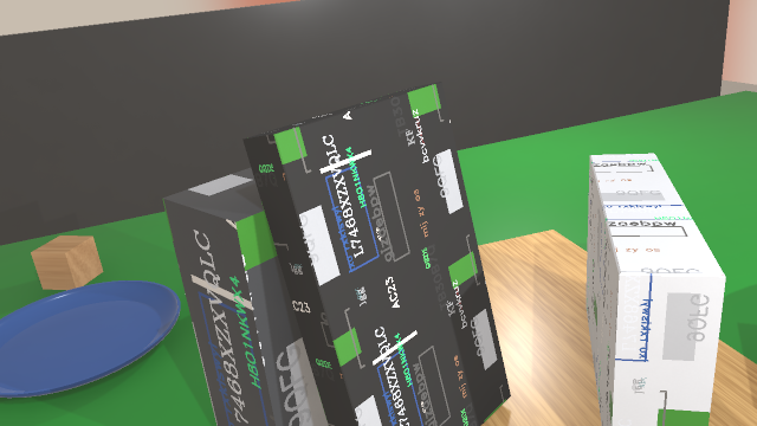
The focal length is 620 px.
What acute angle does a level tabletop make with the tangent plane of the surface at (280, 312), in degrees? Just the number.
90
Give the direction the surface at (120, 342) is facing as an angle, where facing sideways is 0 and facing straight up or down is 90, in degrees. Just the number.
90
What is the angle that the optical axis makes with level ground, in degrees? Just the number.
21
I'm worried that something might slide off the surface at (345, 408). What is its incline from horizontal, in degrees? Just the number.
89
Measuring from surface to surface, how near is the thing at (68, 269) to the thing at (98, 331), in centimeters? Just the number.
3
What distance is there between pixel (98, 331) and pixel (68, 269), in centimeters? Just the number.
10
